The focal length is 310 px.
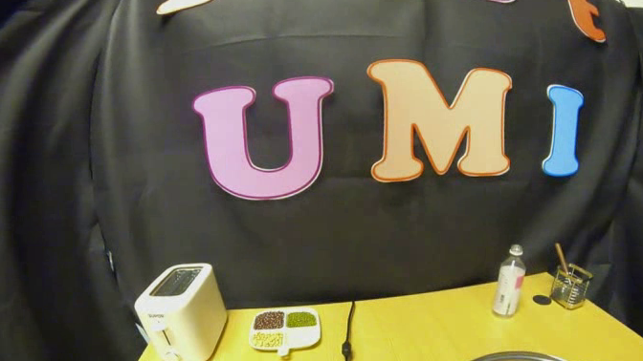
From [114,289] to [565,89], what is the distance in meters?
1.334

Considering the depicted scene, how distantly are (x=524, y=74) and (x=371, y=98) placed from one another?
39.9 cm

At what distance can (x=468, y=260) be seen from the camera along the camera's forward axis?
0.708 meters

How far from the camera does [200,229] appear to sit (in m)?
0.681

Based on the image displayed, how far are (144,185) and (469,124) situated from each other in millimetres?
765

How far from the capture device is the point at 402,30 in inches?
23.22

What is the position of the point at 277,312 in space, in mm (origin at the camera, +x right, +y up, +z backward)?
(-110, -341, -642)

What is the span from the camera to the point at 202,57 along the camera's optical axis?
0.612m

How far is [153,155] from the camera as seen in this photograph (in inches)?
25.48

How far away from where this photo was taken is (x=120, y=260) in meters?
0.672

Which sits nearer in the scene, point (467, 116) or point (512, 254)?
point (512, 254)

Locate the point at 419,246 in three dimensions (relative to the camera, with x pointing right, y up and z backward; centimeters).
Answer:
(23.8, -17.9, -69.6)

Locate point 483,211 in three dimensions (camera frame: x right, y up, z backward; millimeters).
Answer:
(399, -73, -678)

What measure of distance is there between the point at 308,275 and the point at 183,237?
330 mm

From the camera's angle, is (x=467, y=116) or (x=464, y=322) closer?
(x=464, y=322)

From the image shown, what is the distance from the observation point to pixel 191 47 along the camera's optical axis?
23.95 inches

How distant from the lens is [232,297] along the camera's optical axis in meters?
0.717

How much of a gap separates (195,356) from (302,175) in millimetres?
477

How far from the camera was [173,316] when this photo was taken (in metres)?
0.443

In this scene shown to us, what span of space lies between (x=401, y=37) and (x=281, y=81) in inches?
10.88

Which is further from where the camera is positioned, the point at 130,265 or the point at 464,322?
the point at 130,265
